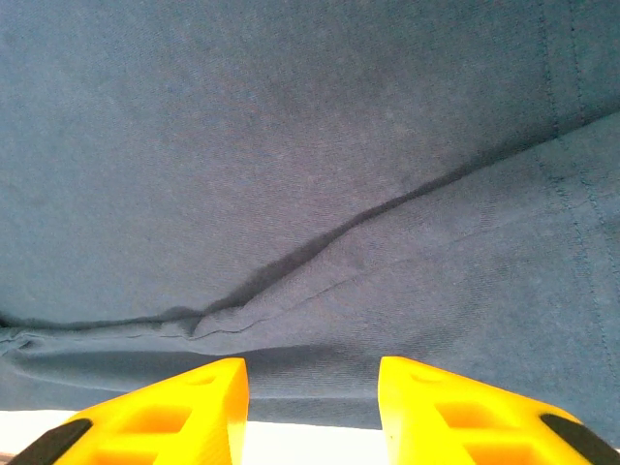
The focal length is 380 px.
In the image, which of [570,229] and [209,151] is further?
[209,151]

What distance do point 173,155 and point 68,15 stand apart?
0.07 metres

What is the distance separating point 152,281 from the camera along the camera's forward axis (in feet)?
0.70

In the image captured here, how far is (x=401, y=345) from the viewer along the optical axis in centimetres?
16.8

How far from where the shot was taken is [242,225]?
0.17 meters

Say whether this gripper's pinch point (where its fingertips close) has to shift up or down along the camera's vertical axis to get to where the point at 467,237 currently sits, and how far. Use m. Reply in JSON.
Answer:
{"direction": "up", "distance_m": 0.034}

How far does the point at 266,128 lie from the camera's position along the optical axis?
0.14 m

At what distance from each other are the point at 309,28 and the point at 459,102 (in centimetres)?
5.3

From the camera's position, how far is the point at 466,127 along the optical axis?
11.9cm

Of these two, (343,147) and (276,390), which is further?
(276,390)

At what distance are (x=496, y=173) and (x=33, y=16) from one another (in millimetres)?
194

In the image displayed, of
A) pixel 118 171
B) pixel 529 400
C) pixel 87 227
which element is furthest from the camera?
pixel 87 227

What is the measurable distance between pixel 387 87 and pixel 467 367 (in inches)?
4.67

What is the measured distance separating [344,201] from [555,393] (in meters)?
0.11

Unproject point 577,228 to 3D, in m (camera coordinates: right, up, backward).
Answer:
(0.087, 0.002, -0.120)

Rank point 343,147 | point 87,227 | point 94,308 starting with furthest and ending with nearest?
point 94,308
point 87,227
point 343,147

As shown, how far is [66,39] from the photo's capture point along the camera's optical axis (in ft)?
0.52

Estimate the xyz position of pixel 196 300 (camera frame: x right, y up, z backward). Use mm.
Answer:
(-59, -36, -207)

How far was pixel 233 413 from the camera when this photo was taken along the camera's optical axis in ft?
0.26

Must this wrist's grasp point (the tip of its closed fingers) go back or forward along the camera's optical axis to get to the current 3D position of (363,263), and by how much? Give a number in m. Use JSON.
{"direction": "forward", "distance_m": 0.062}

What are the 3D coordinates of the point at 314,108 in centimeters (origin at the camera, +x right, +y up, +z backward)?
(0.3, 4.4, -13.3)

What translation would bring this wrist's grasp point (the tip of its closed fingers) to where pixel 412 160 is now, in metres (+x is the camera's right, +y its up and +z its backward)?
(0.035, 0.060, -0.037)

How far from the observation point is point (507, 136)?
0.12 m

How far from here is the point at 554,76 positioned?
104mm

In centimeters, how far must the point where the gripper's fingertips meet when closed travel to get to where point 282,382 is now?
12.7

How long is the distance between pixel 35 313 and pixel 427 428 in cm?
31.5

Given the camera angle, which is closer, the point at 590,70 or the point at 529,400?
the point at 529,400
